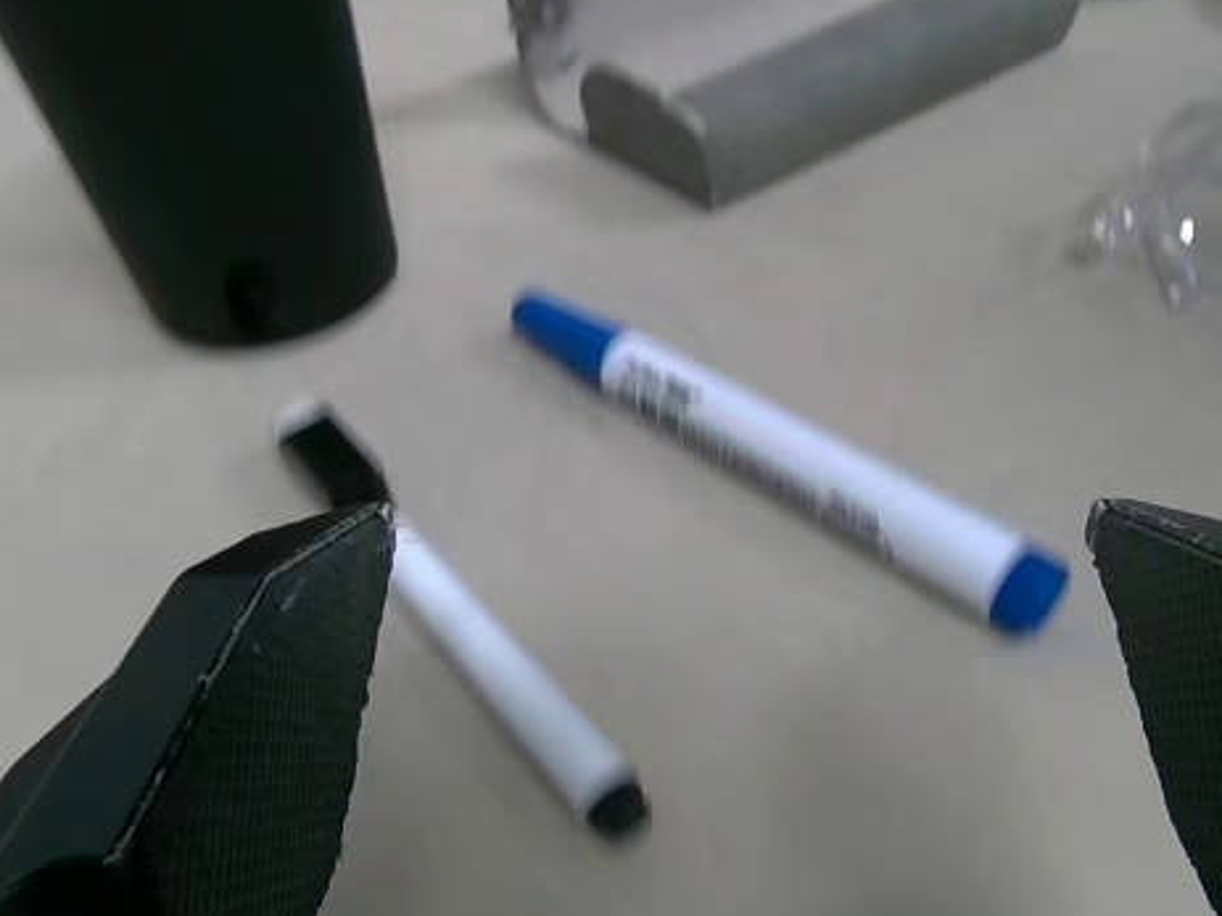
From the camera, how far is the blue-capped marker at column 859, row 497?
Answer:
Looks like 17.3 centimetres.
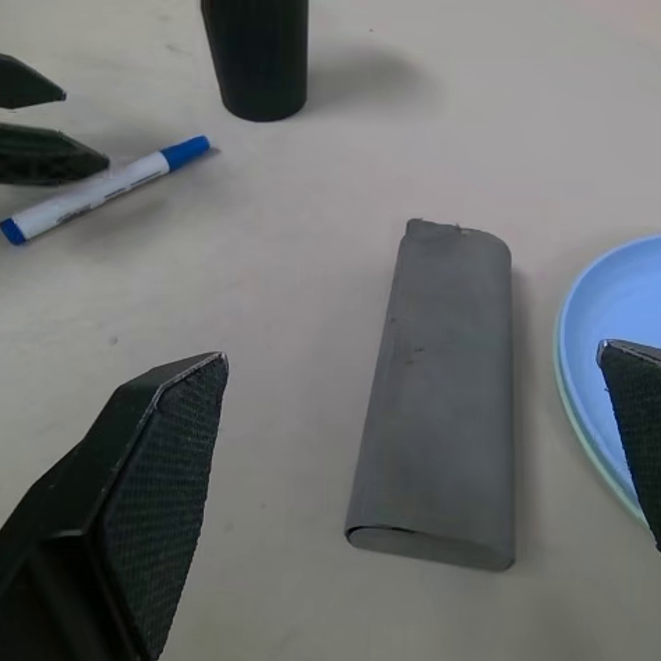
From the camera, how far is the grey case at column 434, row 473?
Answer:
Looks like 20.5 centimetres.
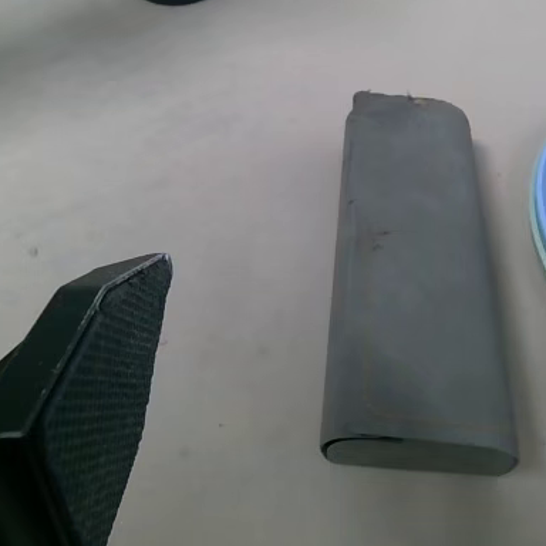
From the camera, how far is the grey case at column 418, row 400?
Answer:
Looks like 18.0 centimetres.
